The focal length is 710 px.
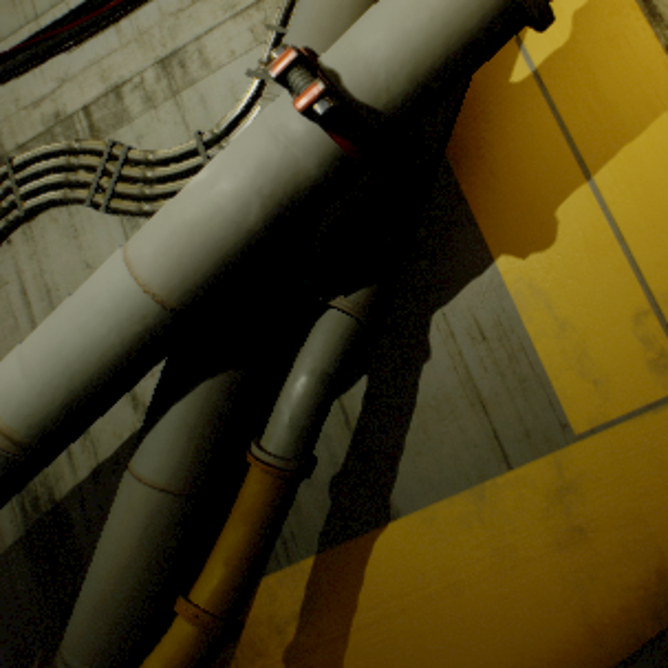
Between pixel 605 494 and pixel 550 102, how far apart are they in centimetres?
207

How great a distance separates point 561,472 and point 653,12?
2481 millimetres

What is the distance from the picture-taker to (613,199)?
3458 mm

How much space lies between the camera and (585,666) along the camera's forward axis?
3570mm

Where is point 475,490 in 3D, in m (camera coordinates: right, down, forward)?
(0.76, 0.81, 3.80)

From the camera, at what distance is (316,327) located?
355 cm

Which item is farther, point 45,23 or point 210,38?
point 45,23

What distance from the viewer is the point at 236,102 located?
4444mm

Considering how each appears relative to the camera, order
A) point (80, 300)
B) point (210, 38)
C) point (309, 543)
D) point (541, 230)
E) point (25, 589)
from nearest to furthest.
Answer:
point (80, 300), point (541, 230), point (309, 543), point (210, 38), point (25, 589)

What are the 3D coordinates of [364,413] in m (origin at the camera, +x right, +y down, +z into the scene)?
(0.20, 0.42, 4.07)

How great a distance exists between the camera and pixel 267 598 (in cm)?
433

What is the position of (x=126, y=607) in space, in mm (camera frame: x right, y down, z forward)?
(-942, 1266, 3837)

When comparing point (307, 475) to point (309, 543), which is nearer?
point (307, 475)

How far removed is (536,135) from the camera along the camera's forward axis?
11.9ft

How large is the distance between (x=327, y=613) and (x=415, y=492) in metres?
0.83

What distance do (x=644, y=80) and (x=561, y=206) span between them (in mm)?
803

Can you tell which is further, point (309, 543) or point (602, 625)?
point (309, 543)

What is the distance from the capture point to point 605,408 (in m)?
3.50

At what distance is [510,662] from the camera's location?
373 cm

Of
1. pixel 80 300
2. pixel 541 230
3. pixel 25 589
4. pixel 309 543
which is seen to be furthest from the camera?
pixel 25 589

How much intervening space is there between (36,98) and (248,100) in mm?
1731

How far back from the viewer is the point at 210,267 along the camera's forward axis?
10.3ft

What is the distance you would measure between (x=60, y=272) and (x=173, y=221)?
2.16 meters
